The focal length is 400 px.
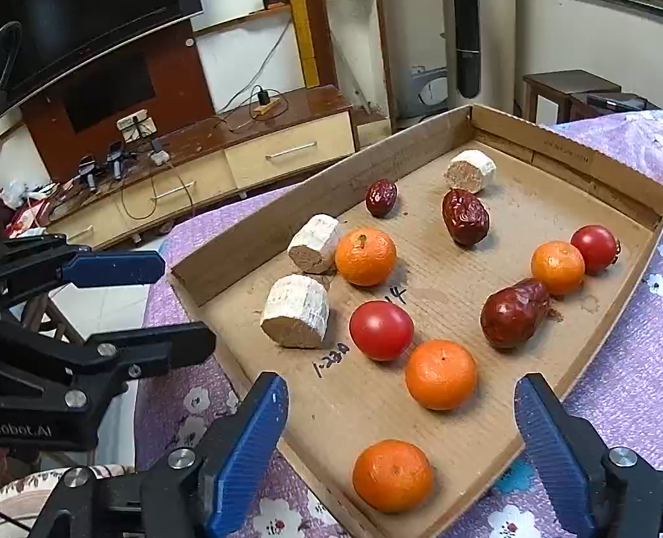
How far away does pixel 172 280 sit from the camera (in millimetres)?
228

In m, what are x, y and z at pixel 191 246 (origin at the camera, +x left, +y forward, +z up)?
(0.120, 0.322, 0.019)

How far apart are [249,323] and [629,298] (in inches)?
8.54

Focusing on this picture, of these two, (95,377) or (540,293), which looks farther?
(540,293)

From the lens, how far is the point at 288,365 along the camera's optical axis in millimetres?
214

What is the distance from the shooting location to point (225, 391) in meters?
0.210

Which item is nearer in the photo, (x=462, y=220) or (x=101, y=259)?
(x=101, y=259)

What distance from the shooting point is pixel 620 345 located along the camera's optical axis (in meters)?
0.180

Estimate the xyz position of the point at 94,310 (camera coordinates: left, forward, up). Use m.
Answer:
(1.031, 1.485, -0.169)

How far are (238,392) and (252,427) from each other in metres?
0.082

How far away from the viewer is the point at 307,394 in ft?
0.653

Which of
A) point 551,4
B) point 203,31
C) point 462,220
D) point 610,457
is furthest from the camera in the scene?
point 203,31

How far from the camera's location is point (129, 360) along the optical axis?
125 mm

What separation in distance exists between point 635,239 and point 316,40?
1888 mm

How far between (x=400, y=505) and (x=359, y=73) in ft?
6.988

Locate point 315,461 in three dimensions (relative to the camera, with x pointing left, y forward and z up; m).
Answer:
(0.010, 0.173, -0.090)

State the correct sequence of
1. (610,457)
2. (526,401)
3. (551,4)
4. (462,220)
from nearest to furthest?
(610,457) < (526,401) < (462,220) < (551,4)

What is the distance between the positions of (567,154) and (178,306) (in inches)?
12.78

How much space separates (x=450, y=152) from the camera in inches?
13.30

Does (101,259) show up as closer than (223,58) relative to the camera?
Yes

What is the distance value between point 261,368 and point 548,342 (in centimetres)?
16.1

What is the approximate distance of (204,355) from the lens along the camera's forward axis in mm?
156

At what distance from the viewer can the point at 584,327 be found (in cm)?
19.4
